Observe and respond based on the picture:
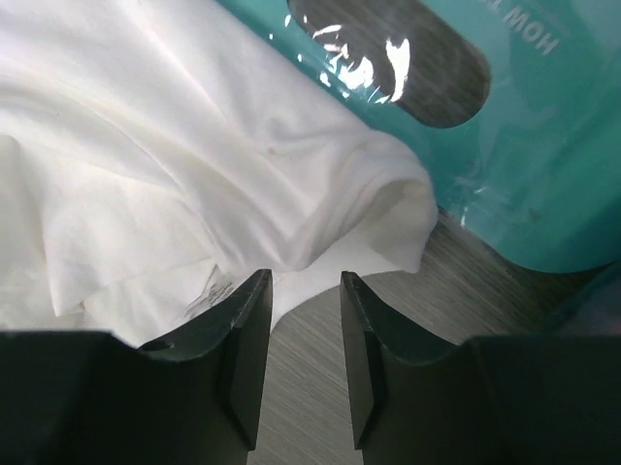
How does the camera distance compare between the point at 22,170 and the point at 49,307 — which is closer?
the point at 22,170

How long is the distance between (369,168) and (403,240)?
36 millimetres

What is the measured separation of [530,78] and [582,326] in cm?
8.7

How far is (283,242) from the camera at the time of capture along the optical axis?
0.163 m

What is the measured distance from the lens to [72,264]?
0.199 metres

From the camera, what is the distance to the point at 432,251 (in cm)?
16.5

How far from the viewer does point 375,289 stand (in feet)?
0.588

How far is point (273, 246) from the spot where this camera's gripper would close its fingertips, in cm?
2.3

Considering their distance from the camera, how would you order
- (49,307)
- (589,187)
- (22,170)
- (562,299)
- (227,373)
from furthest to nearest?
1. (49,307)
2. (22,170)
3. (562,299)
4. (589,187)
5. (227,373)

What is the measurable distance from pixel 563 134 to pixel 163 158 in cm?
15.2

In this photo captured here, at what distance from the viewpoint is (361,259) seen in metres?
0.171

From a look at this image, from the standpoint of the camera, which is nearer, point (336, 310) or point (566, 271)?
point (566, 271)

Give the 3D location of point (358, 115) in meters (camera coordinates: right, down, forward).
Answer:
(0.018, -0.045, 0.148)

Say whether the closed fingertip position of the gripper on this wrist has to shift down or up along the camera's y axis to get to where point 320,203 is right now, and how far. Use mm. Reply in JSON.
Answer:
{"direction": "up", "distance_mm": 29}

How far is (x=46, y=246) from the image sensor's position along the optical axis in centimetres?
19.5

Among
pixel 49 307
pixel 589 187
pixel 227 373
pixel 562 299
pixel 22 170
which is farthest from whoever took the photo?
pixel 49 307

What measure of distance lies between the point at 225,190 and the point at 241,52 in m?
0.053

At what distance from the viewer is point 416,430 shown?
0.052m

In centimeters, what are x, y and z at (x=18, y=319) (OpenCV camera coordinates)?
(-17.3, 5.1, 22.2)

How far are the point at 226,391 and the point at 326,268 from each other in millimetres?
114

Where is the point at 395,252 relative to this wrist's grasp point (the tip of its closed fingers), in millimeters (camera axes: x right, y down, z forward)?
(36, -10, 4)

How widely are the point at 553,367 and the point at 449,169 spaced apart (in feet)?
0.414

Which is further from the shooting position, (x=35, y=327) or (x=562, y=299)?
(x=35, y=327)

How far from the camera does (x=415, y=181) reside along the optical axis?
128 millimetres

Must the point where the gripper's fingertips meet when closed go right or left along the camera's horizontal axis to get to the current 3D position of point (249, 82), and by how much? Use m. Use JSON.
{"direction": "left", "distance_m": 0.020}

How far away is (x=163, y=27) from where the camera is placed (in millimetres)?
139

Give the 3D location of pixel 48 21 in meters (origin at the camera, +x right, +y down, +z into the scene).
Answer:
(-0.101, -0.081, 0.145)
